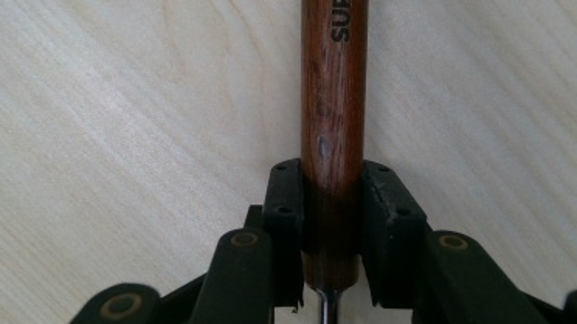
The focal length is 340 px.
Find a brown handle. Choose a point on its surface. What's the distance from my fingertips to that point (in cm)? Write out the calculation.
Where the fingertips would meet: at (322, 180), depth ≈ 11.2 cm
Brown handle: at (335, 92), depth ≈ 7.6 cm
Forward = object depth - fingertip depth = 7.6 - 11.2 = -3.6 cm
Right of the fingertips ≈ 0.0 cm
Down from the fingertips ≈ -2.2 cm
Straight-line distance = sqrt(forward^2 + right^2 + down^2) = sqrt((-3.6)^2 + 0.0^2 + (-2.2)^2) = 4.2 cm
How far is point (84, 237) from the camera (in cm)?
11.3
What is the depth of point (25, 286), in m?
0.115
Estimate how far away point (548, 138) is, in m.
0.110
